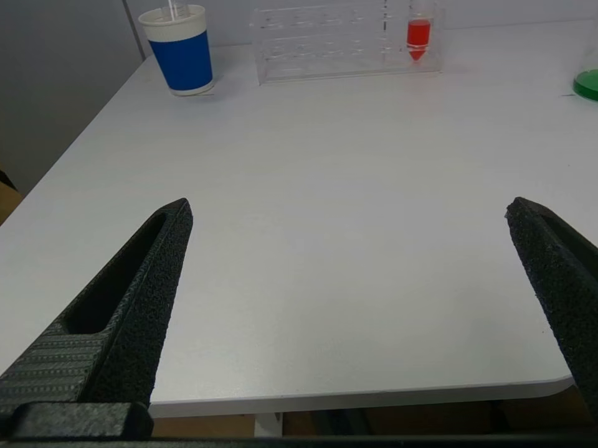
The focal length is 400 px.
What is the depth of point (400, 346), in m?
0.232
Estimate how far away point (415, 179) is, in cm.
35.2
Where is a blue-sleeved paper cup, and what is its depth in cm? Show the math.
Pixel: (175, 28)
Edges: (153, 53), (208, 47)
Size in the image = sqrt((208 - 153)^2 + (53 - 47)^2) = 55 px
Actual size ≈ 6.6 cm
Depth = focal length * actual size / size in the image = 400 * 6.6 / 55 = 48.0 cm
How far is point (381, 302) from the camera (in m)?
0.257
